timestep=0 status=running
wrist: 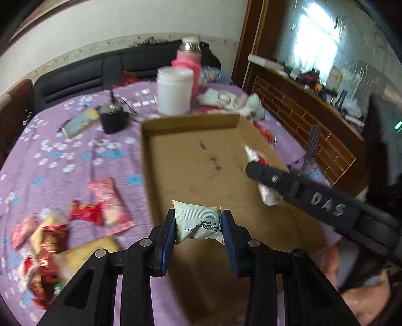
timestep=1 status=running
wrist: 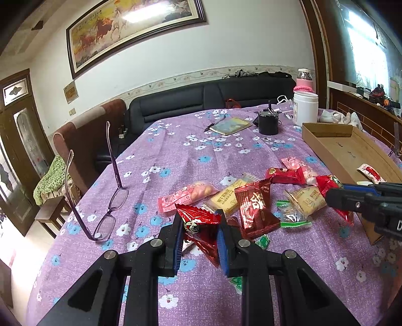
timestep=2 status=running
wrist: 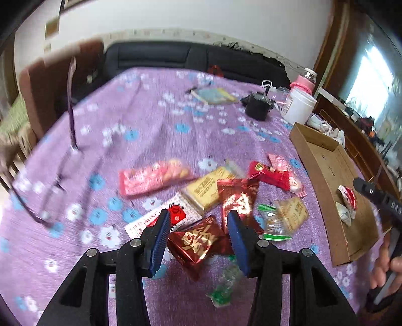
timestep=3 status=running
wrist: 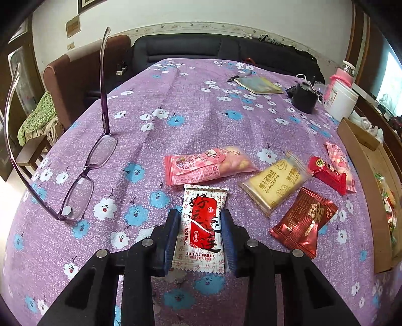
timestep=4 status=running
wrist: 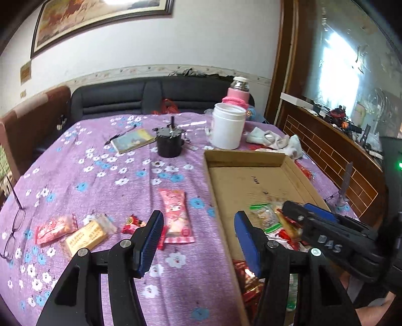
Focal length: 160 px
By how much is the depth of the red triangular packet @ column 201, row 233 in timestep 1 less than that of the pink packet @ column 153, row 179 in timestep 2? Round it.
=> 7 centimetres
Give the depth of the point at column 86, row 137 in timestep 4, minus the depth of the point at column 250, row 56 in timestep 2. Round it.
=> -67 centimetres
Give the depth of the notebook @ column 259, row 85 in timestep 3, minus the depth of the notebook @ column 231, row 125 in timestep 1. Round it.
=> -14 centimetres
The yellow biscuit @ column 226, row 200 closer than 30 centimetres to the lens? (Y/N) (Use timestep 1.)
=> Y
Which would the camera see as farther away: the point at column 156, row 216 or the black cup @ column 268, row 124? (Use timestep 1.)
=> the black cup @ column 268, row 124
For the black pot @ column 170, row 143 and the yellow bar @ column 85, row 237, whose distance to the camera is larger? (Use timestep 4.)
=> the black pot
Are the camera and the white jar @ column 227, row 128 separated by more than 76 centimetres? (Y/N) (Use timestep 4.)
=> N
